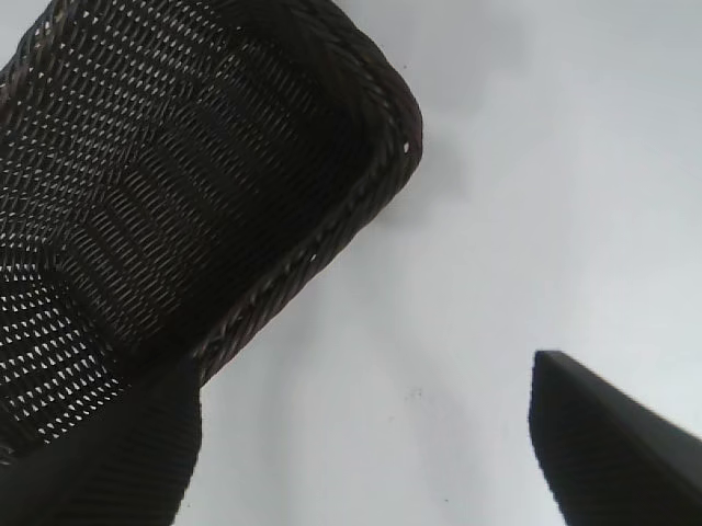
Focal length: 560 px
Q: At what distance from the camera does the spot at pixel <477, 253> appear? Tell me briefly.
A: 32.6 cm, roughly.
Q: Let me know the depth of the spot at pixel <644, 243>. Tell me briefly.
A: Maybe 30.5 cm.
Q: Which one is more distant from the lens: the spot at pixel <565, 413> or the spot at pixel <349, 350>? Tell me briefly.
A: Probably the spot at pixel <349, 350>.
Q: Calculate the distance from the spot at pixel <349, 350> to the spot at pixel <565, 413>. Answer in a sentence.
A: The distance is about 24.1 cm.
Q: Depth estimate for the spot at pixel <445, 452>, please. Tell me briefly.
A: Depth: 32.0 cm.
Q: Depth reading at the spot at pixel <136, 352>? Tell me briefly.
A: 36.4 cm or so.
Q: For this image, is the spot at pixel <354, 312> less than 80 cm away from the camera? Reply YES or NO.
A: YES
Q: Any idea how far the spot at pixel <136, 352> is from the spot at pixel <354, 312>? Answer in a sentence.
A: The distance is about 14.5 cm.
